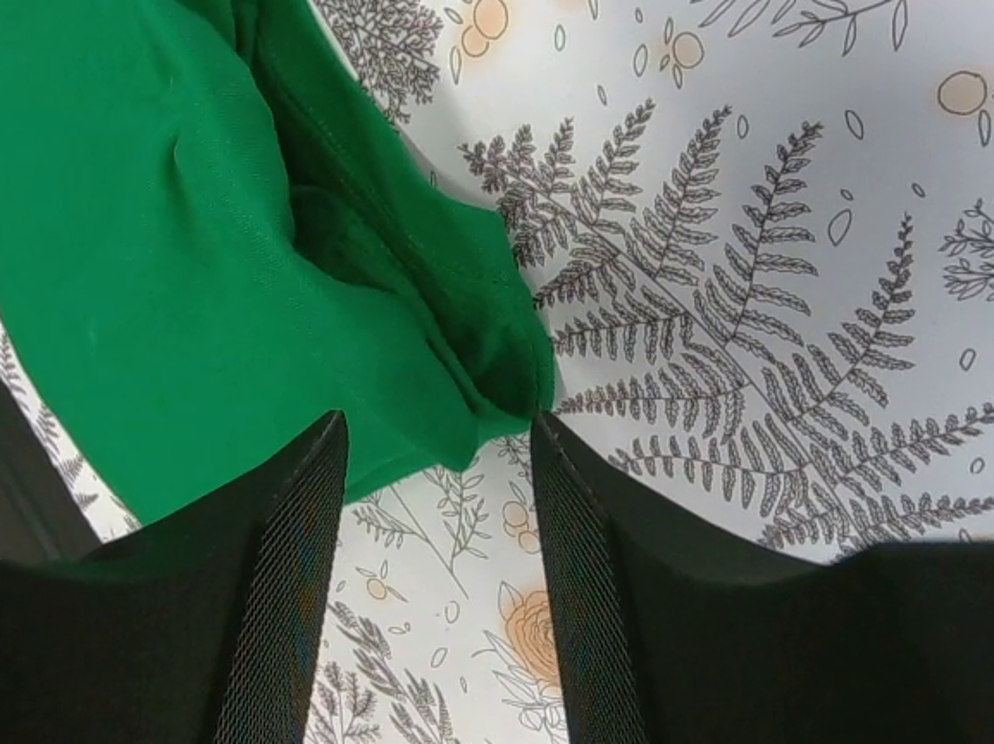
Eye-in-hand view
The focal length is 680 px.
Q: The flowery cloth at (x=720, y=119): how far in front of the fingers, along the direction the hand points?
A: Approx. 61 mm
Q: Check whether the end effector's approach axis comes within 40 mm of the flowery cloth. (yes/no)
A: No
